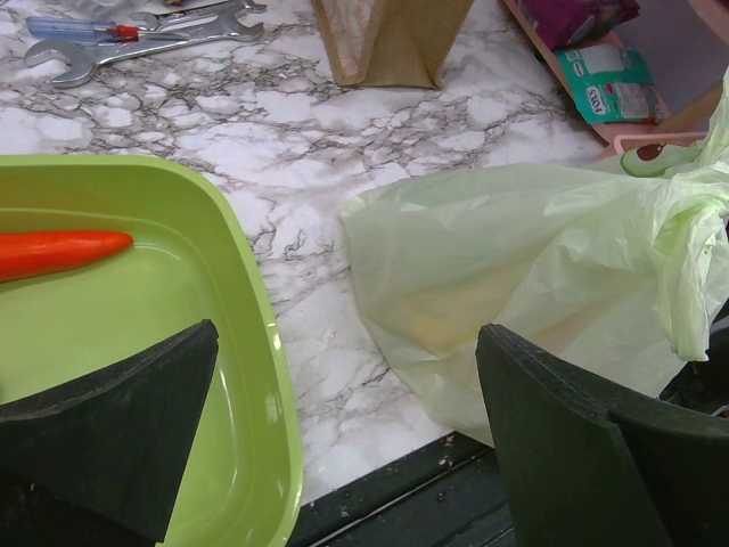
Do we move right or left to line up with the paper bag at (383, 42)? right
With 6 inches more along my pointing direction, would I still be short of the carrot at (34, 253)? no
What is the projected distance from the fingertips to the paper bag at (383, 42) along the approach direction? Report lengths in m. 0.439 meters
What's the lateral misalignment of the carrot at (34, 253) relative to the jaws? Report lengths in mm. left by 224 millimeters
